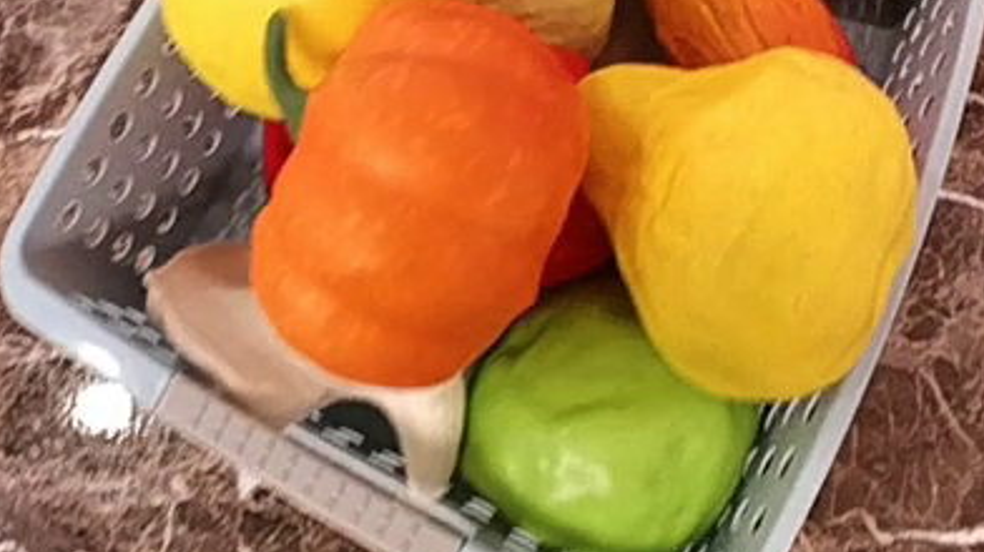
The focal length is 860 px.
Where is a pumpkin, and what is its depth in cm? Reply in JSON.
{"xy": [405, 234], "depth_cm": 14.2}
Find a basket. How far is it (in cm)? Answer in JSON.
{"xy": [154, 174], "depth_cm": 25.5}
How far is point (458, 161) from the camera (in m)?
0.140
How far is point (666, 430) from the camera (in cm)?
18.9
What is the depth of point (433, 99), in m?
0.142
